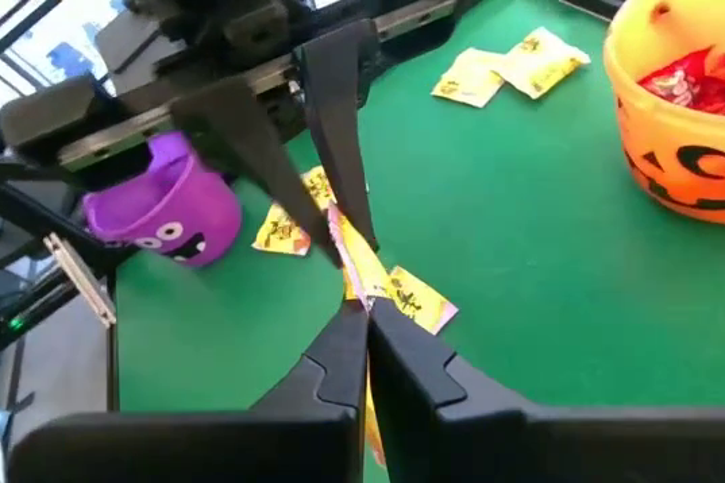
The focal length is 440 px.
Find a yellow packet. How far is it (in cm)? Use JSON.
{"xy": [542, 60], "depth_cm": 48.3}
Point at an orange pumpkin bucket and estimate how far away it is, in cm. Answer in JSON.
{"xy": [689, 147], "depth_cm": 26.5}
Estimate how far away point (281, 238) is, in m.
0.54
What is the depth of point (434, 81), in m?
0.57
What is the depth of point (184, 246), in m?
0.53
